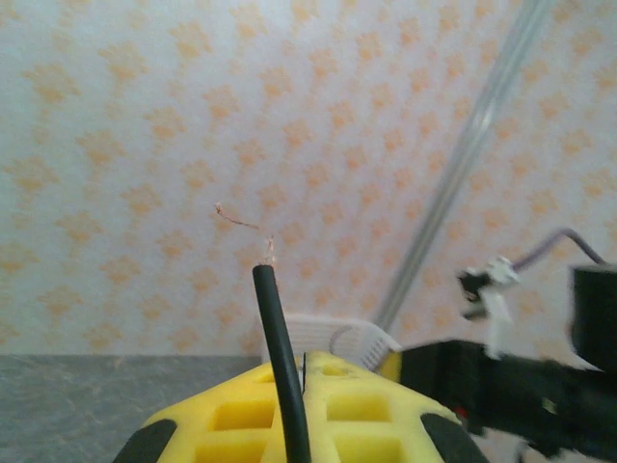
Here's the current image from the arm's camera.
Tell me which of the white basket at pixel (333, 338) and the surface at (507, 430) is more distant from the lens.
the white basket at pixel (333, 338)
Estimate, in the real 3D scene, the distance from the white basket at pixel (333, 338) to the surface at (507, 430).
roughly 25.4 in
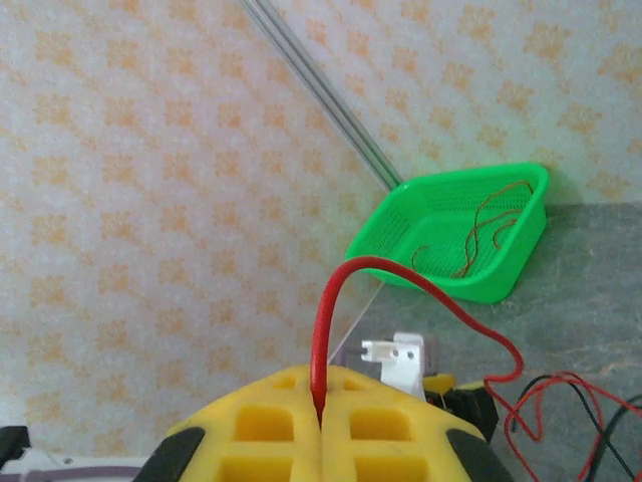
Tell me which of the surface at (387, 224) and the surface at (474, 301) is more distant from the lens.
the surface at (387, 224)
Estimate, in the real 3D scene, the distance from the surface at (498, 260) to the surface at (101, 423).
roughly 27.2 in
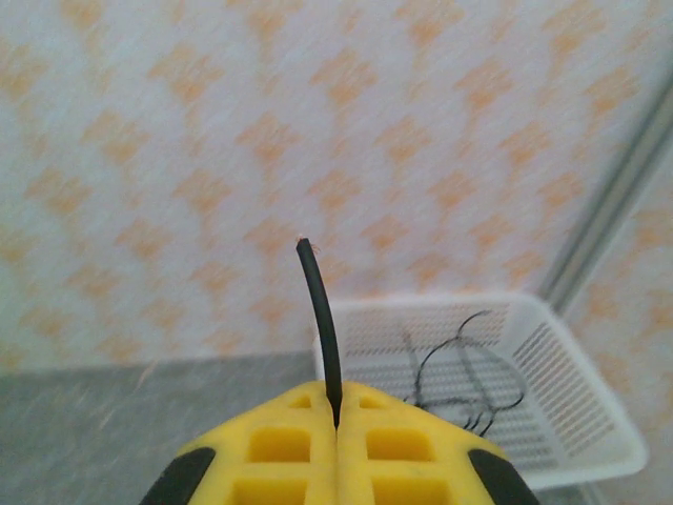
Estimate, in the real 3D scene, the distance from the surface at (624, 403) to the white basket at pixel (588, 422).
roughly 2.3 in
